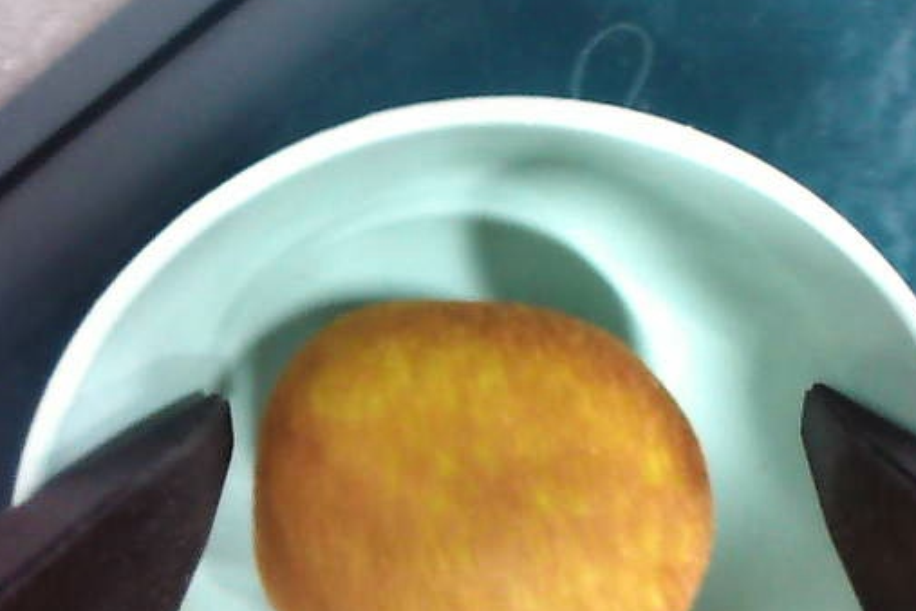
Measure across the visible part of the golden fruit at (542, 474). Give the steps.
Actual size ≈ 6.4 cm
Edge pixels: (257, 474), (707, 474)
Size in the image = 707 − 257 = 450 px
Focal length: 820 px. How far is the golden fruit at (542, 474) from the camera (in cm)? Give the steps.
Depth = focal length × actual size ÷ size in the image = 820 × 6.4 ÷ 450 = 11.7 cm
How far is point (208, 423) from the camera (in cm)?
11.5
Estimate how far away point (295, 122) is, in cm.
15.2
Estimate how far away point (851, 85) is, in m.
0.16
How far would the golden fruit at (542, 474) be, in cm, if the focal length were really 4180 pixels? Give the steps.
Depth = focal length × actual size ÷ size in the image = 4180 × 6.4 ÷ 450 = 59.4 cm
